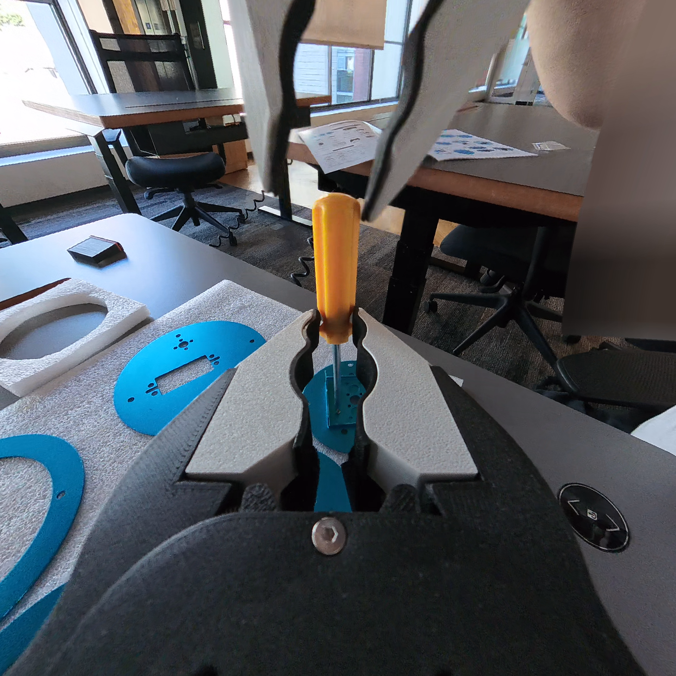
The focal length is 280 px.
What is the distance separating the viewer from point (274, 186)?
9.8 centimetres

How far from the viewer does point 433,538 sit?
1.95 inches

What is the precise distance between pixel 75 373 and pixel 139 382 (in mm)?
58

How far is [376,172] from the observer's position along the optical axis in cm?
9.2

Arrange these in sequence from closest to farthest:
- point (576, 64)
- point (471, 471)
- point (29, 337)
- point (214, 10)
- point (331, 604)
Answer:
point (331, 604), point (471, 471), point (576, 64), point (29, 337), point (214, 10)

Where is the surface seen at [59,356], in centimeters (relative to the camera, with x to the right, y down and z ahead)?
(-23.0, 1.6, 23.4)

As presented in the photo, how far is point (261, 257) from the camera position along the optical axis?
5.822 feet

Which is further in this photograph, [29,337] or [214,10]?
[214,10]

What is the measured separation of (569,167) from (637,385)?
0.371 m

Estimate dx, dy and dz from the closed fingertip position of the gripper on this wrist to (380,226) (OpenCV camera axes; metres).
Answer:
(0.329, -0.845, 2.027)

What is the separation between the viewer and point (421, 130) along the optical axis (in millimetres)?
84

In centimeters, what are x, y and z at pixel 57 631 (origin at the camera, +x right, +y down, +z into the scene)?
(-4.3, 4.5, 4.3)

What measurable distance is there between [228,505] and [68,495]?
17.8cm

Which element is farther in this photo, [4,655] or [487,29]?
[4,655]

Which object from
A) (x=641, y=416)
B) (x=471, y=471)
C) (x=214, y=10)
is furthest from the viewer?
(x=214, y=10)

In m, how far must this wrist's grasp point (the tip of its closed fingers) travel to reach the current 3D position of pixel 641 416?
0.436

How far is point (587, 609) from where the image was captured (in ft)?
0.147

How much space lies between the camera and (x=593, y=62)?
19.4cm

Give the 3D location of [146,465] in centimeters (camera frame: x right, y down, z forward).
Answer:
(-4.4, 3.0, 6.6)

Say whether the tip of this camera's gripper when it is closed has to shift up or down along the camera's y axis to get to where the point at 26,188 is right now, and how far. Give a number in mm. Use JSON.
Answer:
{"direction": "up", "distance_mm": 1130}

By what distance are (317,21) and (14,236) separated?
455.8cm

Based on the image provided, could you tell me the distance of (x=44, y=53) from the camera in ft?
7.135

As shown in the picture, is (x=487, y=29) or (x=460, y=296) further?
(x=460, y=296)

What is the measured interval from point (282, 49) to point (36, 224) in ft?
10.056

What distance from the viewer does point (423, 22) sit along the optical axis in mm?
70

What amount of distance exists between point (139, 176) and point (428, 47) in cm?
197.8

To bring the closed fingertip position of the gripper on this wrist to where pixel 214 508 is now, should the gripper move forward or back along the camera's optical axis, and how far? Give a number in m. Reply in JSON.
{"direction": "back", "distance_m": 0.095}
